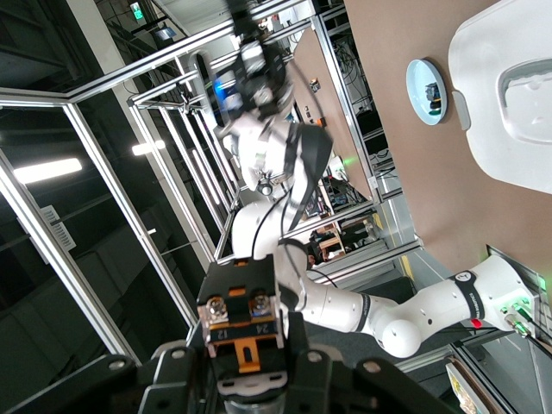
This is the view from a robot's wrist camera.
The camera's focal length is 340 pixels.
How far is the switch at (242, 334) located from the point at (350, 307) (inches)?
31.5
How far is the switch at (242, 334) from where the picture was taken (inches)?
4.9
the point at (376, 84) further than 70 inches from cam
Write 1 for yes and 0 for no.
0
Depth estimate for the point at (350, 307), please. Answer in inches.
34.2
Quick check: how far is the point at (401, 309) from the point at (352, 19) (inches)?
42.7
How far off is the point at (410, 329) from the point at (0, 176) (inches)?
43.4
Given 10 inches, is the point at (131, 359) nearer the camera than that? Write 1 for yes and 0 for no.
1
